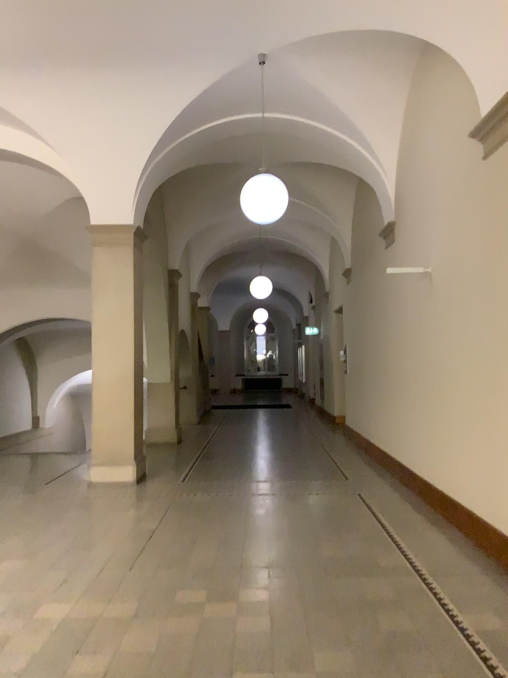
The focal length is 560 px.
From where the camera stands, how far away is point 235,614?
10.8 feet

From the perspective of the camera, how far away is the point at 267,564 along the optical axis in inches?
160

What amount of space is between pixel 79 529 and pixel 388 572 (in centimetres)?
260

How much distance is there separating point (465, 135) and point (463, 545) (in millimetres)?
3325

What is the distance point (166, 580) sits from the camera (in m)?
3.79

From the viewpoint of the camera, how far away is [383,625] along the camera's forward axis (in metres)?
3.15

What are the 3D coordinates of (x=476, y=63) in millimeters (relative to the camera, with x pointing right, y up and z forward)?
(1636, 1962, 4113)

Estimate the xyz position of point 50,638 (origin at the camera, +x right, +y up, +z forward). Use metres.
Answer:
(-1.09, -1.65, 3.02)

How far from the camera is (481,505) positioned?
4.83 metres

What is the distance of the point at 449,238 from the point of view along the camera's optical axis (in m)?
4.98

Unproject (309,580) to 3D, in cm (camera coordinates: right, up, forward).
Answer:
(38, -167, 378)

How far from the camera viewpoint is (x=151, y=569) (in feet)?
13.0

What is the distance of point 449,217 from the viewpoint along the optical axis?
4977mm

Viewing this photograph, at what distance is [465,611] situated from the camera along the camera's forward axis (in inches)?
130
